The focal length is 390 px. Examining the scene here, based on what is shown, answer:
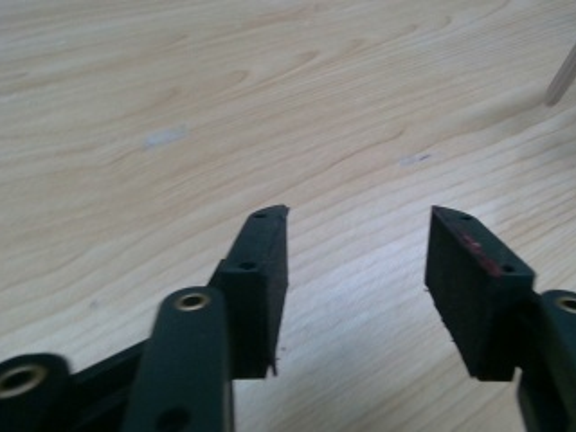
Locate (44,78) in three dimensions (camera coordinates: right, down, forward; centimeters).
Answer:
(-14.4, -8.2, 24.3)

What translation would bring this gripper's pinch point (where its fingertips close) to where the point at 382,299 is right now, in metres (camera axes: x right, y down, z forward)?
(0.015, 0.023, 0.028)

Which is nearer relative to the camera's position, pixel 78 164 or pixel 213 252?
pixel 213 252

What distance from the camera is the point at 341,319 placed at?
13.6 centimetres

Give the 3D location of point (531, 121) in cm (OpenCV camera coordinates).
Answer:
(13.4, -5.2, 20.3)

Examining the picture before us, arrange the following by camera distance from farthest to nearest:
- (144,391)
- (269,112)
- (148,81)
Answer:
(148,81) → (269,112) → (144,391)

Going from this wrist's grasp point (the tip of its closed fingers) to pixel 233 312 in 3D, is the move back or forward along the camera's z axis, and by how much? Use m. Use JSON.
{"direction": "back", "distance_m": 0.038}

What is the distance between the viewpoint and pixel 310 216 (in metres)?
0.166

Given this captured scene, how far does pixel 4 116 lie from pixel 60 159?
5.5 centimetres

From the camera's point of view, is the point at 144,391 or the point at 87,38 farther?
the point at 87,38

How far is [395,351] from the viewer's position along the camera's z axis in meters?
0.127

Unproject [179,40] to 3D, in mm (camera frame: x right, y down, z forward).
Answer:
(-73, -118, 270)

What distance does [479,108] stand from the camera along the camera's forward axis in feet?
0.692

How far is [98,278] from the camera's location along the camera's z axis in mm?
152

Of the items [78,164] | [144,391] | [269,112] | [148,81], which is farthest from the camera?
[148,81]

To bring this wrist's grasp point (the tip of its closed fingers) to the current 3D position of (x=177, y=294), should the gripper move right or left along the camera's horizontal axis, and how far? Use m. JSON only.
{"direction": "left", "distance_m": 0.039}

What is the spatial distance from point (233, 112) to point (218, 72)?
0.042 m

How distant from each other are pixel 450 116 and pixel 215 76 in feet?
0.459

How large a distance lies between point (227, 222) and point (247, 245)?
8.5cm

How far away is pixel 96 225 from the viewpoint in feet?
0.554

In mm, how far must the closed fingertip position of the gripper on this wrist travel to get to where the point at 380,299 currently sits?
39

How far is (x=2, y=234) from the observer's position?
16.8cm

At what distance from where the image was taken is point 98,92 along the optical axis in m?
0.232

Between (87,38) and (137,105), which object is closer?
(137,105)

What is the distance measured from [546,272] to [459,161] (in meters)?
0.066

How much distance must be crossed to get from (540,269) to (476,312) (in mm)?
94

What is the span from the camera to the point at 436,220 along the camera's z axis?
0.093 meters
